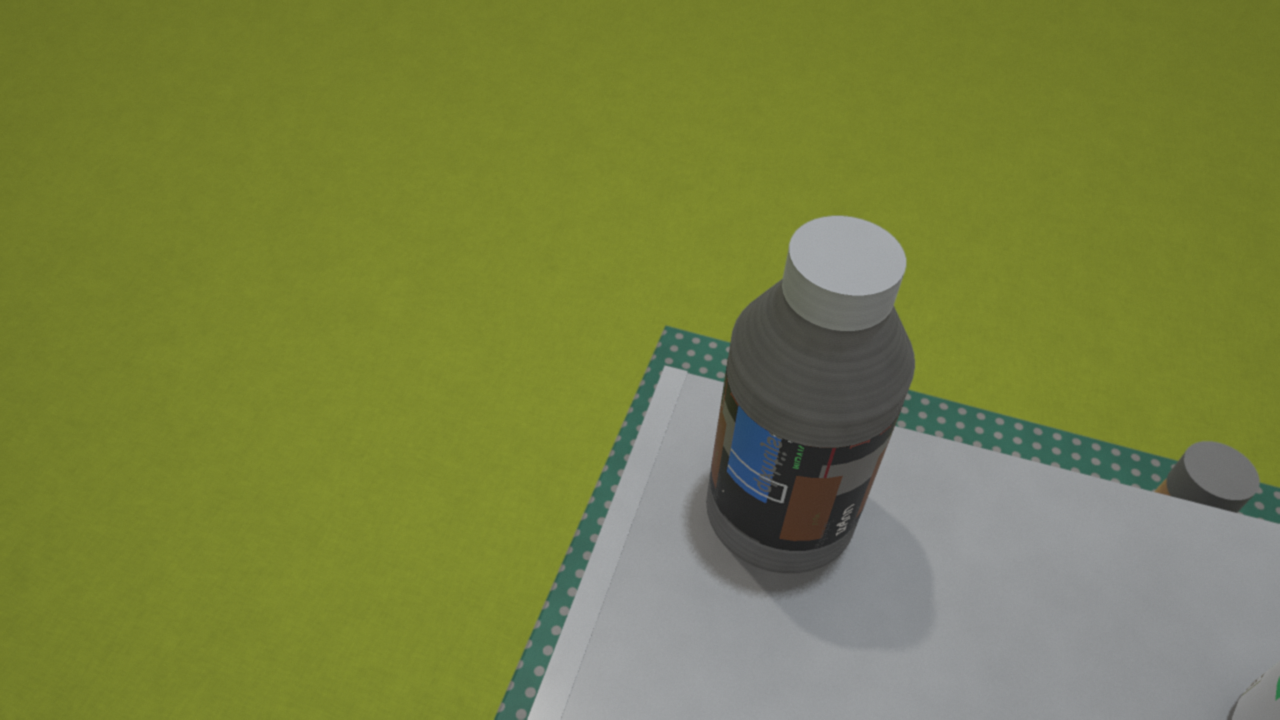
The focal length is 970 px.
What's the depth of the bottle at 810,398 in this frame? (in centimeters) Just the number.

26

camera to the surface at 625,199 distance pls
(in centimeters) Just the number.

192

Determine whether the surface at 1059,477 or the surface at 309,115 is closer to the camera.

surface at 1059,477

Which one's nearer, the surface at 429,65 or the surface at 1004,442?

surface at 1004,442

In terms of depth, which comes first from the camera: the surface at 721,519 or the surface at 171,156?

surface at 721,519

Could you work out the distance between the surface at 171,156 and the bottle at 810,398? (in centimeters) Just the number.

201

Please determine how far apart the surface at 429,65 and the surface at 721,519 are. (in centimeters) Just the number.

208

